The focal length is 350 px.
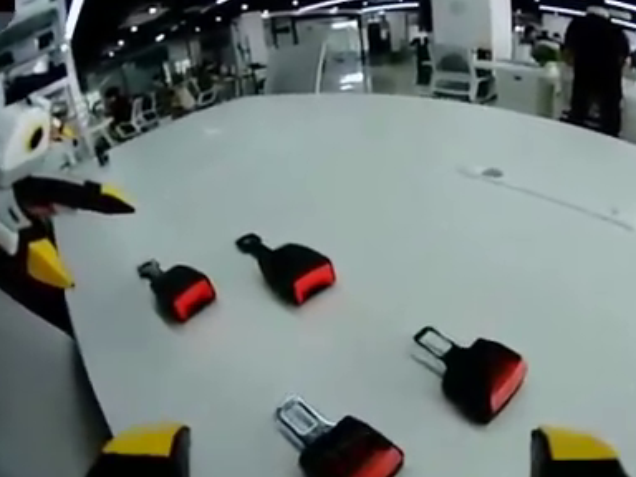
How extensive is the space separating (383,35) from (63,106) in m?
5.285

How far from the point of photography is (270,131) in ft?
3.066

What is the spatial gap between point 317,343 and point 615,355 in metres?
0.266

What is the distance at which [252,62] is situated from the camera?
590.3cm

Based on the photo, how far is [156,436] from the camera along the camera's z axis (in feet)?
0.289

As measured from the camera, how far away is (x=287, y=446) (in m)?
0.206

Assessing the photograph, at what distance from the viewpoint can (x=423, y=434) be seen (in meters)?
0.198

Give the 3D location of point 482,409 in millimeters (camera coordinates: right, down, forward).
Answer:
(105, 108, 188)

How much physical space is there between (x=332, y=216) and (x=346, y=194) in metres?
0.067

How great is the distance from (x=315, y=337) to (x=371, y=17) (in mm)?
6552

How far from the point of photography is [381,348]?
0.268 meters

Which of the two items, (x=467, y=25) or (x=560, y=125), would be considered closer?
(x=560, y=125)

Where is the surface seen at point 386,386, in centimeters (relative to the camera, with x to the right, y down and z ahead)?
(5.0, 10.7, 23.6)

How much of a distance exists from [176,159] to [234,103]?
88.0 centimetres

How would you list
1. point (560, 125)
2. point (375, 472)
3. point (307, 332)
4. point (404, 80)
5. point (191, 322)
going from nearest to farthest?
point (375, 472)
point (307, 332)
point (191, 322)
point (560, 125)
point (404, 80)

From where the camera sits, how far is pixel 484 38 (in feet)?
12.297

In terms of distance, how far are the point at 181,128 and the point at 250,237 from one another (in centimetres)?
107.4

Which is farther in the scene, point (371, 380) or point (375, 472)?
point (371, 380)

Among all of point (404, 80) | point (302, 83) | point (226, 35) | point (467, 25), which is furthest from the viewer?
point (226, 35)

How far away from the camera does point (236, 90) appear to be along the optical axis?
5.432 m

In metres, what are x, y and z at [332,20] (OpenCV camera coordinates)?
(0.182, -4.039, 5.599)

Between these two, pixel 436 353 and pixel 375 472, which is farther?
pixel 436 353

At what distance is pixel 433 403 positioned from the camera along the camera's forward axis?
0.217 metres
